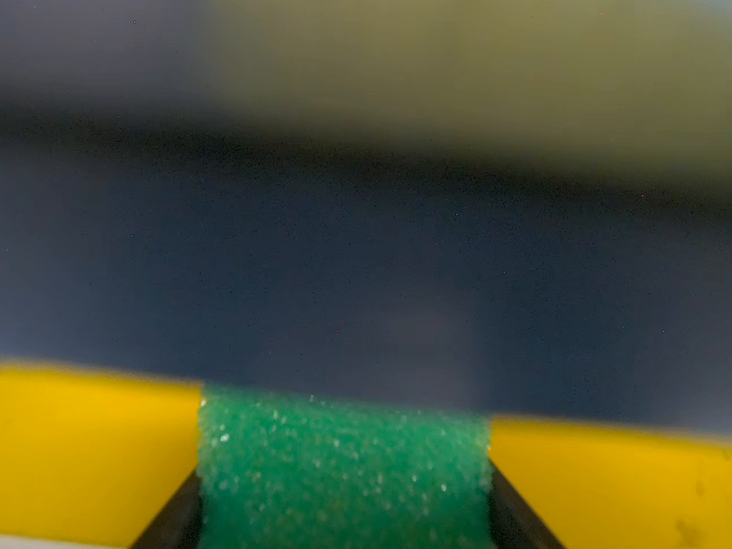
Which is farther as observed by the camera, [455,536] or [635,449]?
[635,449]

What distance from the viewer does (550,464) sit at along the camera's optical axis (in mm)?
137

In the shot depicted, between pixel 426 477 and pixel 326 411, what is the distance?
0.077ft

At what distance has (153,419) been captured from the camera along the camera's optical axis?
0.125 m

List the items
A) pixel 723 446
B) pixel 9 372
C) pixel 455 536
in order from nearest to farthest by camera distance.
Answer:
pixel 455 536, pixel 9 372, pixel 723 446

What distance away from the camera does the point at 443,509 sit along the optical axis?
82mm

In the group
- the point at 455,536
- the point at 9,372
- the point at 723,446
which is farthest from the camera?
the point at 723,446

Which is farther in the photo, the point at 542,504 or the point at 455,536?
the point at 542,504

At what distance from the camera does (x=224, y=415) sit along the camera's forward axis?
0.080m

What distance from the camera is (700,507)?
0.138m

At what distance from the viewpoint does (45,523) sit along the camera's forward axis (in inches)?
4.24

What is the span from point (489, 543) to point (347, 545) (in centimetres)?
2.7

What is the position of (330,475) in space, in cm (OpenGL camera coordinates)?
(-0.7, -3.7, -8.0)

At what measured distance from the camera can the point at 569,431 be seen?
144 mm

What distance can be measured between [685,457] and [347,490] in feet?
0.434

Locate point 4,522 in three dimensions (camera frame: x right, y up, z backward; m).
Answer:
(-0.101, -0.065, -0.106)

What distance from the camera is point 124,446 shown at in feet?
0.394

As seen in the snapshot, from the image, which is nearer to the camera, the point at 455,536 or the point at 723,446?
the point at 455,536

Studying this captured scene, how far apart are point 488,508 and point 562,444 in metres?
0.076

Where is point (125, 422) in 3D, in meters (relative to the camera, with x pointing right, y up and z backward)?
(-0.078, -0.044, -0.123)

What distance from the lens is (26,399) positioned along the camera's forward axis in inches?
4.82
